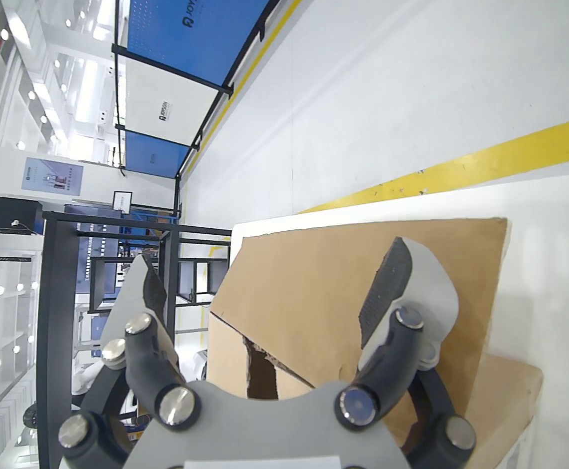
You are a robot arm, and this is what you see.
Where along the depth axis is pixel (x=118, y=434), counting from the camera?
6.4 cm.
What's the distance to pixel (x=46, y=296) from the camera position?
59.0 cm.
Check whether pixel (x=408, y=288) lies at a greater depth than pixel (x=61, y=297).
No.
